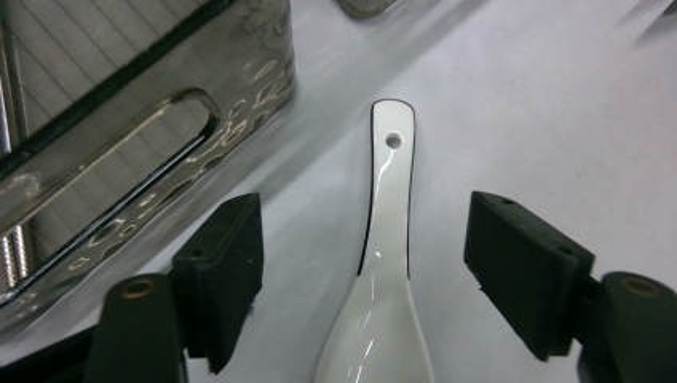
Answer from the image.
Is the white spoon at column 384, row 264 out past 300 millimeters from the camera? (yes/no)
no
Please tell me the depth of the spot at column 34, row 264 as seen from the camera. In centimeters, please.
12.7 centimeters
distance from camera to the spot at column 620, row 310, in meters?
0.057 meters
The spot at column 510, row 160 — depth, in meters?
0.143 meters
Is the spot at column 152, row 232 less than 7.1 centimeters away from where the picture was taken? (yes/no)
no
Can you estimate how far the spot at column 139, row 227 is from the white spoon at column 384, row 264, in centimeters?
9.0 centimeters
